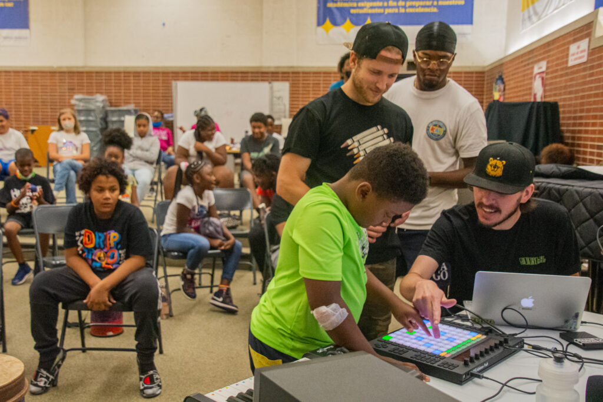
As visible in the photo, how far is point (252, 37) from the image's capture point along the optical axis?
35.7 ft

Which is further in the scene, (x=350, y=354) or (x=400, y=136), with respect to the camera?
(x=400, y=136)

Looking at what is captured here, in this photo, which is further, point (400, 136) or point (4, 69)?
point (4, 69)

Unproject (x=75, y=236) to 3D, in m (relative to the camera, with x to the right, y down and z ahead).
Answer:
(-1.19, 0.19, 2.83)

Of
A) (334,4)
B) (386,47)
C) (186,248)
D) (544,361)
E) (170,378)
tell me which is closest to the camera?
(544,361)

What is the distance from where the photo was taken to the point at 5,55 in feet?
37.5

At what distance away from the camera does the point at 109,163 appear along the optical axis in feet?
9.85

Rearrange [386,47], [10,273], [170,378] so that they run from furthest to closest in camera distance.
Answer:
1. [10,273]
2. [170,378]
3. [386,47]

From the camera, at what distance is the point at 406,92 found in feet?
8.05

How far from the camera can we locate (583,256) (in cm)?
272

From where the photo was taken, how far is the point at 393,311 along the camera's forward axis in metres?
1.54

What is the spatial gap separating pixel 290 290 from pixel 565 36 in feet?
19.2

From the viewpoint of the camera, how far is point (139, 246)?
2.88 metres

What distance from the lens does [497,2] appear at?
9844 mm

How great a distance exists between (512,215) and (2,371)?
5.93ft

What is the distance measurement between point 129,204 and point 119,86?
30.0ft

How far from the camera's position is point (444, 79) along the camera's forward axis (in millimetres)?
2381

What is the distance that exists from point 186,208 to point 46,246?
1.42 metres

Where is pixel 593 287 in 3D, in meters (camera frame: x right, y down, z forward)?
(1.44, 0.43, 2.66)

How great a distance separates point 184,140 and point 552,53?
14.7 feet

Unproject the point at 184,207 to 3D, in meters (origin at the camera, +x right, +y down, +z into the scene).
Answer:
(-0.86, 0.05, 3.94)

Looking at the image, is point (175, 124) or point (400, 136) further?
point (175, 124)

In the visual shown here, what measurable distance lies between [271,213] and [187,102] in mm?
8328
